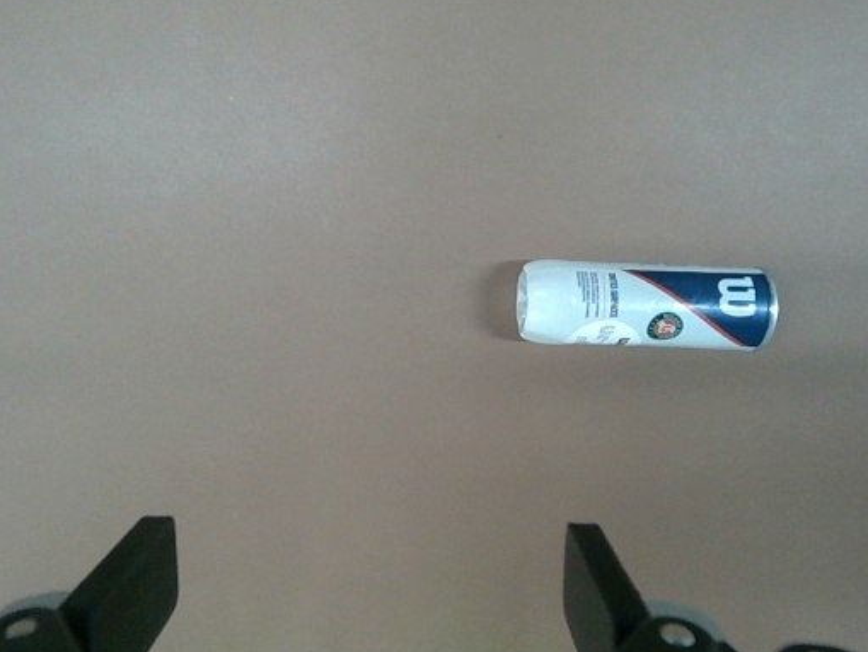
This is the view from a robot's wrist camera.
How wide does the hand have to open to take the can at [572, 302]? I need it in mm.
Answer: 69 mm
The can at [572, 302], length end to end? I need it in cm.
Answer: 21.8 cm
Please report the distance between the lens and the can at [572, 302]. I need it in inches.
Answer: 21.8 in
